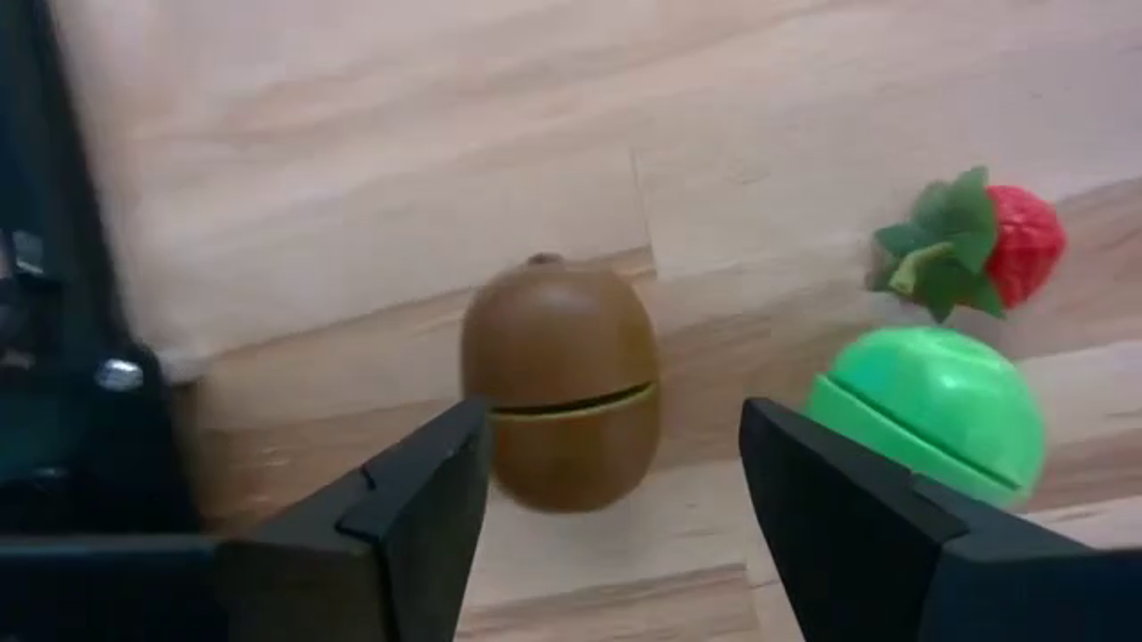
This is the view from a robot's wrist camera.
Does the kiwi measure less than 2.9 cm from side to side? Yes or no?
no
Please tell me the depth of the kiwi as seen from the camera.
14 cm
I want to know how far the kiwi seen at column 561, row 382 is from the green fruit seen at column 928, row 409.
8 cm
